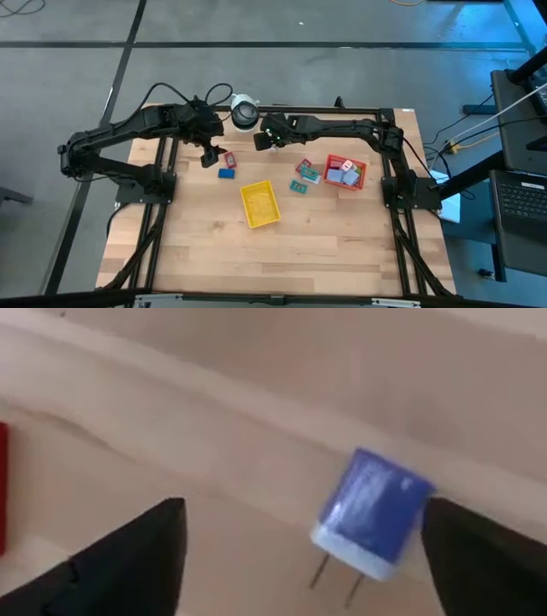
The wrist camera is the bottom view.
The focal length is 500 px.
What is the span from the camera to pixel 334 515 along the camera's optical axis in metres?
0.160

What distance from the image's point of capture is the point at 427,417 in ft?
0.592

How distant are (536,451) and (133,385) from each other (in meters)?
0.159

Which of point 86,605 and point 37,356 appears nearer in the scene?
point 86,605

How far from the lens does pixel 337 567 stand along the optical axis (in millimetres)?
186

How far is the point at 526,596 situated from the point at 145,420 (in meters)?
0.170

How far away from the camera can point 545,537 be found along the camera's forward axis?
0.169 metres

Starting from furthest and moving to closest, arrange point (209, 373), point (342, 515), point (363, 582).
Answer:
point (209, 373) → point (363, 582) → point (342, 515)

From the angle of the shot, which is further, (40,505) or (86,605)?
(40,505)

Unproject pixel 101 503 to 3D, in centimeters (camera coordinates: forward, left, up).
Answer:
(21.4, 7.4, -1.8)

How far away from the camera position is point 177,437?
20.7 cm

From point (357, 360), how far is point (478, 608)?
121 mm

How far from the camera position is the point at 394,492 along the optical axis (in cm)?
15.6

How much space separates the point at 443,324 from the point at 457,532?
0.114m

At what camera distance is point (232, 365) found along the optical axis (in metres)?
0.202

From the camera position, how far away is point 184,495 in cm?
20.4

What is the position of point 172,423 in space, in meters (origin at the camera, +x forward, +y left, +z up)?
(0.207, 0.042, 0.016)

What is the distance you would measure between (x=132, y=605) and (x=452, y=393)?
0.142 meters

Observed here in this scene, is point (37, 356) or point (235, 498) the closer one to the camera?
point (235, 498)

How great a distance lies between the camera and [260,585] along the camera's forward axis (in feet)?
0.636

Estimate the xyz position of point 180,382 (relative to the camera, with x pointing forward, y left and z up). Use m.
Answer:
(0.208, 0.039, 0.034)

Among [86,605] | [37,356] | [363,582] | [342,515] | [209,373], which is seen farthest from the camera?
[37,356]

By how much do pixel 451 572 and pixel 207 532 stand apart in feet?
0.400
